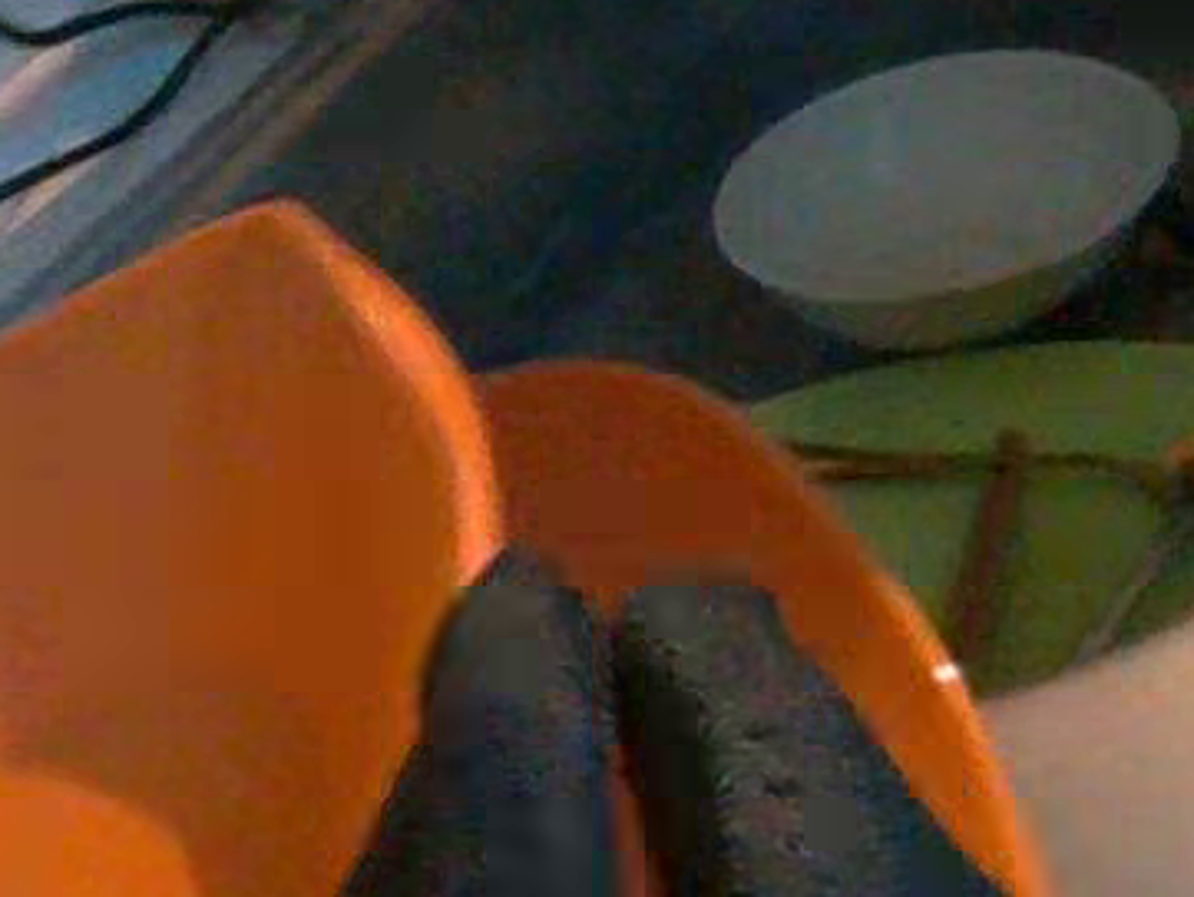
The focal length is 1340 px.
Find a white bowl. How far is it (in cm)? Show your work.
Pixel: (937, 200)
Edge pixels: (736, 264), (1180, 131)
Apparent size = sqrt((1180 - 736)**2 + (264 - 131)**2) = 463 px
Real size ~ 15.5 cm
Depth = focal length * real size / apparent size = 1340 * 15.5 / 463 = 44.9 cm
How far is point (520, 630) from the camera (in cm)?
8.6
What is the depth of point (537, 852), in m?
0.066
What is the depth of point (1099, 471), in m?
0.407
